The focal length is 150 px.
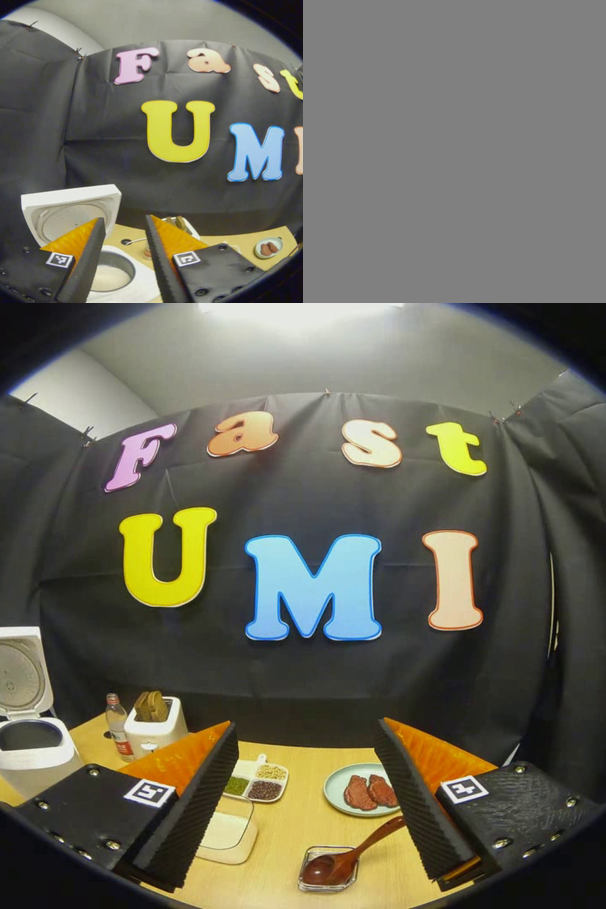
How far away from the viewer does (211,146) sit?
0.651m

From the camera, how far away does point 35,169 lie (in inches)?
22.44

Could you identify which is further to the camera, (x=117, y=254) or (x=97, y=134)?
(x=97, y=134)

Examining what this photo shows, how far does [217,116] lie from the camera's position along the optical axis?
640mm

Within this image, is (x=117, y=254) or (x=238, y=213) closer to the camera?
(x=117, y=254)

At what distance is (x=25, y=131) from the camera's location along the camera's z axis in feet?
1.669

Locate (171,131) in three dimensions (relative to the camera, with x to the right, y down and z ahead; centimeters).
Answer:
(10.0, -11.3, 69.3)

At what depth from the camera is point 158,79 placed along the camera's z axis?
69.4cm

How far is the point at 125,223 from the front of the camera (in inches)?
29.38

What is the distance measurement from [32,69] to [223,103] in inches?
42.24

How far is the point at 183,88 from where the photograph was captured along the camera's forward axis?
2.200 feet

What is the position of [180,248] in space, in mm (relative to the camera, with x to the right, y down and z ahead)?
(26, 78, 80)

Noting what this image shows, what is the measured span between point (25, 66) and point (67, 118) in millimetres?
512

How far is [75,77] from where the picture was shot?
0.799 meters

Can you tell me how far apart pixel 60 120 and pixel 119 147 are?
16.90 inches

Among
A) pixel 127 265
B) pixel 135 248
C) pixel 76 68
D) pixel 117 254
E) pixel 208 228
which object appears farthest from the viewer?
pixel 76 68

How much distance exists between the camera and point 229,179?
63.0 cm

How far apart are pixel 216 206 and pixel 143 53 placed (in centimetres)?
108.5

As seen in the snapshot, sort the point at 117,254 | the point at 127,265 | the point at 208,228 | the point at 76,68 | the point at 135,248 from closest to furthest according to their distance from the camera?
the point at 127,265
the point at 117,254
the point at 135,248
the point at 208,228
the point at 76,68

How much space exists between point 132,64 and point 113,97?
0.281m

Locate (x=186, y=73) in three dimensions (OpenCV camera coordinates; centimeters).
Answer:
(21.1, -48.1, 66.1)

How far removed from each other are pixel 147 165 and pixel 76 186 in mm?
483
